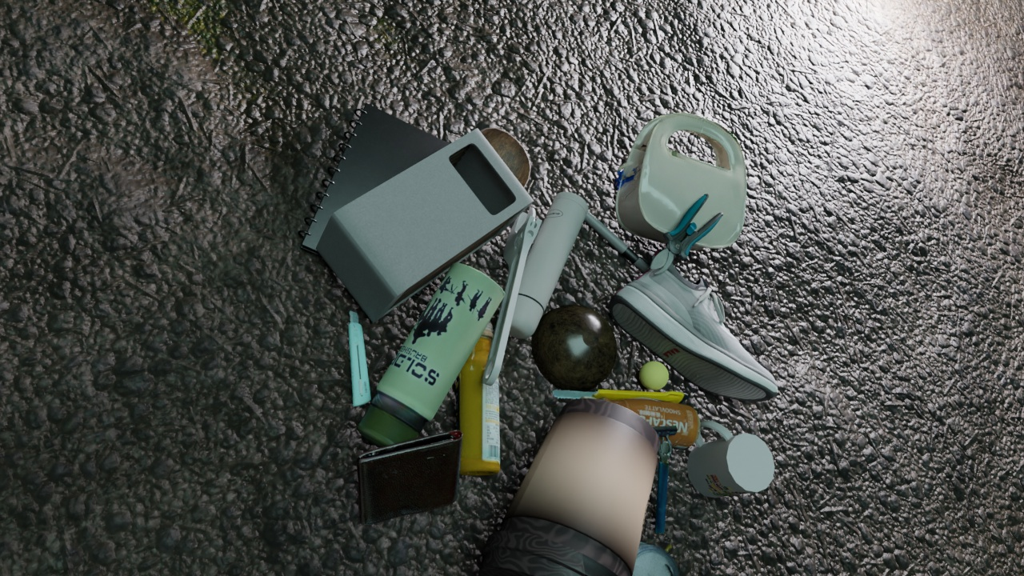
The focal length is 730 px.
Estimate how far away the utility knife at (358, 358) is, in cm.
88.8
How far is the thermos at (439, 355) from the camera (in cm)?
87.1
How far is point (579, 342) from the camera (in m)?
0.955
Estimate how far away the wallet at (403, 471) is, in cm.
82.7
